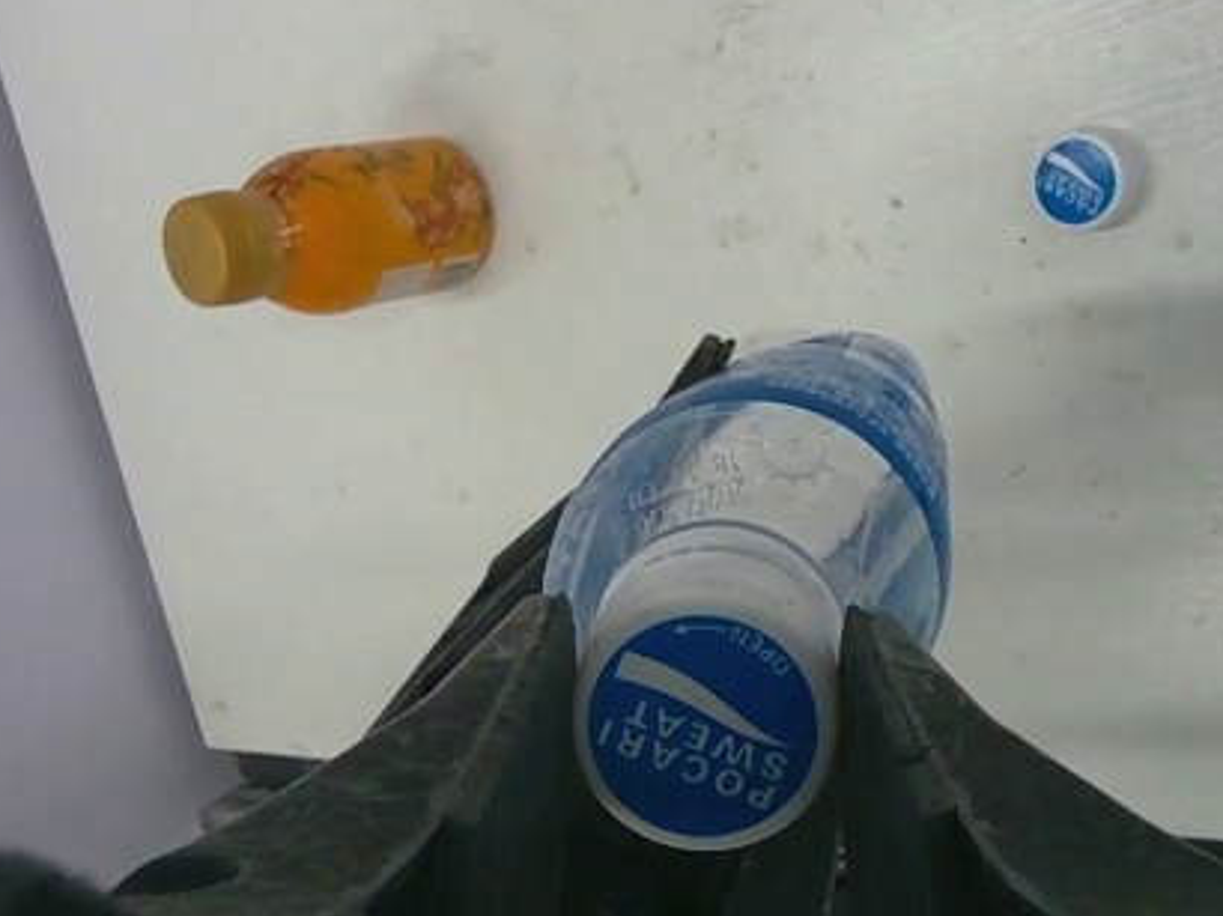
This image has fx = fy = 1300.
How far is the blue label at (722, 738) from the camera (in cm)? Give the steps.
Real size ≈ 2.4 cm
Edges: (606, 666), (801, 788)
Size in the image = √((801 − 606)² + (788 − 666)²) = 230 px
Depth = focal length × real size ÷ size in the image = 1300 × 2.4 ÷ 230 = 13.6 cm
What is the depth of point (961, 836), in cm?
8.1
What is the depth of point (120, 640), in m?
0.774
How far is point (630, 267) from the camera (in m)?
0.499
